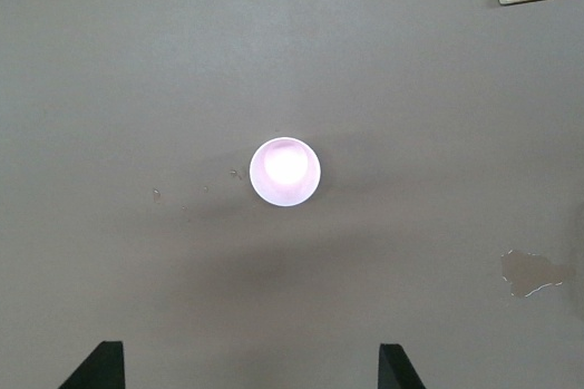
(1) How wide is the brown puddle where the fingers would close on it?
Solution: approximately 5.5 centimeters
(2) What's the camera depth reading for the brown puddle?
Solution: approximately 58.3 centimeters
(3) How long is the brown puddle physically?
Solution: approximately 8.4 centimeters
